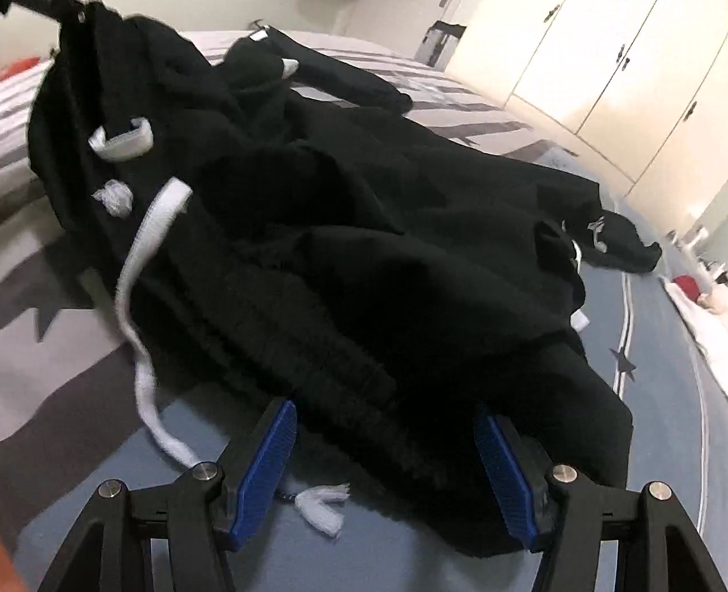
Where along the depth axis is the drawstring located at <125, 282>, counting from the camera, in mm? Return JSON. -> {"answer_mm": 108}
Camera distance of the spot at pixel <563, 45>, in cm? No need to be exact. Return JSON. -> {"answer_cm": 114}
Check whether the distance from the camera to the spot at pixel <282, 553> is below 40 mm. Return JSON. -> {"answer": false}
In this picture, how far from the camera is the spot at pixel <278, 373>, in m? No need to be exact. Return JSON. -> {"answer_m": 0.11}
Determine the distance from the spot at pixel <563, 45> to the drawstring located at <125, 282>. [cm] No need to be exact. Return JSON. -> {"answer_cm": 189}
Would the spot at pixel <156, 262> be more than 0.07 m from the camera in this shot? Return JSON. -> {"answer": true}
